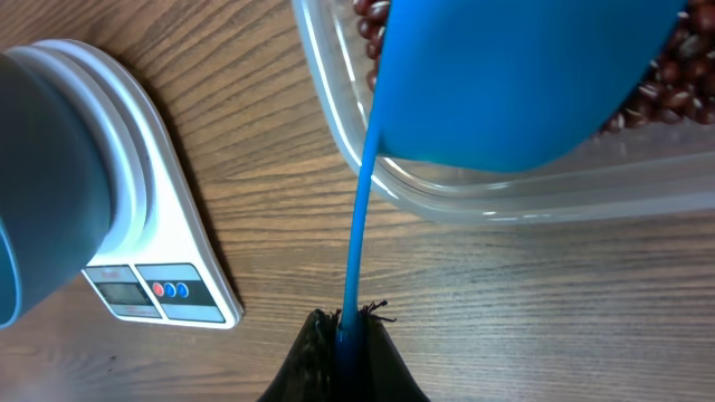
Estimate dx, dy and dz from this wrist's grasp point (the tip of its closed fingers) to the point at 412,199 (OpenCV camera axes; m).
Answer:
(0.018, -0.035, 0.017)

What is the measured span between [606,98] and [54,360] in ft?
2.075

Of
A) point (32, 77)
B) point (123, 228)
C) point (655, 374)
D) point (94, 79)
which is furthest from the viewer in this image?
point (123, 228)

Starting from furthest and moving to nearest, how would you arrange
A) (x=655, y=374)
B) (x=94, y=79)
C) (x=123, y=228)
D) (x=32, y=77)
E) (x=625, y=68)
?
1. (x=123, y=228)
2. (x=94, y=79)
3. (x=32, y=77)
4. (x=655, y=374)
5. (x=625, y=68)

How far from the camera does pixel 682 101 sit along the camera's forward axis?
0.104 m

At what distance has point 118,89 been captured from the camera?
0.215 m

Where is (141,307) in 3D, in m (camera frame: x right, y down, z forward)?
(-0.180, 0.091, 0.303)

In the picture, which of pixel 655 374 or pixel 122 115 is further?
pixel 122 115

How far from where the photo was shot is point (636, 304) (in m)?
0.163

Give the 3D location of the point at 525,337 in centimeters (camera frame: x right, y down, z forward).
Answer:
(9.1, 7.3, 19.1)

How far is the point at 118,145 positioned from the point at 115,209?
1.72 inches

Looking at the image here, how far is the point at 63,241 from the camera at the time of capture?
0.619 ft

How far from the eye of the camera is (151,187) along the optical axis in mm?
231

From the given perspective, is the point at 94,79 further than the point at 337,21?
Yes

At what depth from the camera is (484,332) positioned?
20.0 centimetres

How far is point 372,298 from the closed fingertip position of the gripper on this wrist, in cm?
13.1

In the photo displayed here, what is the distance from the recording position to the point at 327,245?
0.222m

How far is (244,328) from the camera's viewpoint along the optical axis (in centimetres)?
28.4

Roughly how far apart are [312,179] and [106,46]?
0.169 m

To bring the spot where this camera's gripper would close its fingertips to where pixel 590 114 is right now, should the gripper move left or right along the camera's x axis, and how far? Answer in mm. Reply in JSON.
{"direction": "right", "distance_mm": 74}

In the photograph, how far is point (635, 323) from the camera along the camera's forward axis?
16.6 centimetres

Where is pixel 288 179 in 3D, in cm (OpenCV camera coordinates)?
(-3.9, -1.2, 21.7)

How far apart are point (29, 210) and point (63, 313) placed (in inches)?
12.71

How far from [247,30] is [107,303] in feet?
0.911

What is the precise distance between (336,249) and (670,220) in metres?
0.160

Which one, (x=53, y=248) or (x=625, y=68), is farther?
(x=53, y=248)

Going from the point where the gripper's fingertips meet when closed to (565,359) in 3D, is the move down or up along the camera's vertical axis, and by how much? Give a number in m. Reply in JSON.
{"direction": "down", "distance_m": 0.048}
